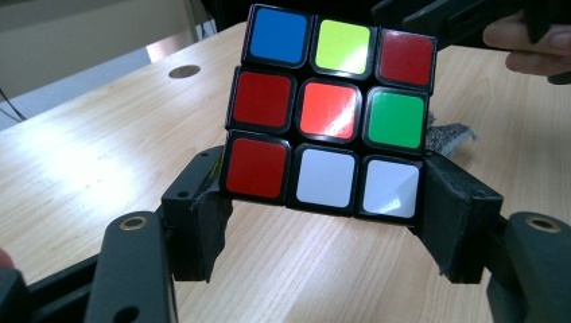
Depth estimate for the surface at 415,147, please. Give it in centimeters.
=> 8.4 centimeters.
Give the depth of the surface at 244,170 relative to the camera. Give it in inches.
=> 3.2 inches.
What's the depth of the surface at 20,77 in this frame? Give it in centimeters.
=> 118.3 centimeters.
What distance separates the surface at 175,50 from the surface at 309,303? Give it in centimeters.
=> 200.9 centimeters.
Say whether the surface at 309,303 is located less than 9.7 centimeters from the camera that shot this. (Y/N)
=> N.
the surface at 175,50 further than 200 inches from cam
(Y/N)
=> N.
